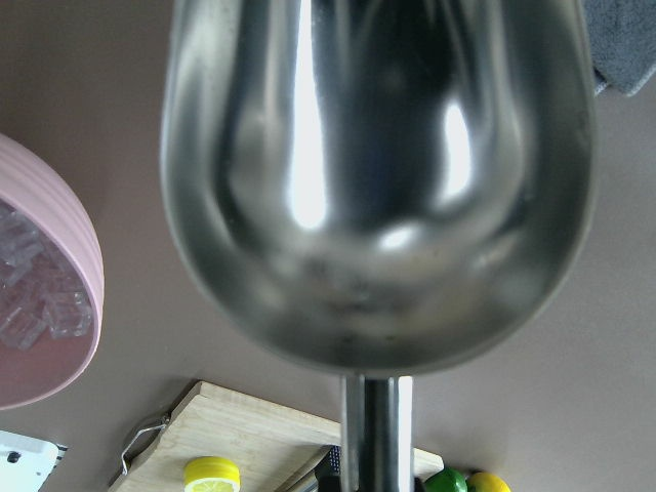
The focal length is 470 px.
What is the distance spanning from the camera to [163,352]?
16.86 inches

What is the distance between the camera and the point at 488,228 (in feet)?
0.36

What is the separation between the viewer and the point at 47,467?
0.49 meters

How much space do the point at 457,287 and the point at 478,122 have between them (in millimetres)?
41

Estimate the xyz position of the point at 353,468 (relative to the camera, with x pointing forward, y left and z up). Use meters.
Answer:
(0.099, -0.005, -0.047)

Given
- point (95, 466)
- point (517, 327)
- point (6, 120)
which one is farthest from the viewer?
point (95, 466)

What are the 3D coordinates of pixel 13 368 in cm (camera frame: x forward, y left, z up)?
(32.1, 21.4, -8.4)

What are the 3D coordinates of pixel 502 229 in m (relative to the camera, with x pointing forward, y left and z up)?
(0.112, -0.041, 0.004)

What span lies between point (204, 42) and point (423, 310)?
83mm

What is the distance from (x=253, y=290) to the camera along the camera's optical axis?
10.6cm

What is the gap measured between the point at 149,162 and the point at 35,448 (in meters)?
0.36

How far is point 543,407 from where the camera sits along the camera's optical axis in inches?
21.60

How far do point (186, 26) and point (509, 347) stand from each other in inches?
17.47

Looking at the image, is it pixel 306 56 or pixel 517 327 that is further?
pixel 517 327

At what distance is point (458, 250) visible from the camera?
107mm

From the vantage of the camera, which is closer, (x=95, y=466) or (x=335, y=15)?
(x=335, y=15)

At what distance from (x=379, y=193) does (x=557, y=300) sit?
38.9 cm

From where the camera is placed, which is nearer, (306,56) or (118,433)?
(306,56)

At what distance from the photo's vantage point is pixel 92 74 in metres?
0.28

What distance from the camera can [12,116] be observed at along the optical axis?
288 mm

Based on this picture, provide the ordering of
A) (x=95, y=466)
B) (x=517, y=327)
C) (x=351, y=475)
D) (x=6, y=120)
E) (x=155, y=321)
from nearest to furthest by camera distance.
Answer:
(x=351, y=475), (x=517, y=327), (x=6, y=120), (x=155, y=321), (x=95, y=466)

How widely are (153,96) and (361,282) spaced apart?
9.46 inches

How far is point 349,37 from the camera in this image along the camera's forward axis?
0.372 feet
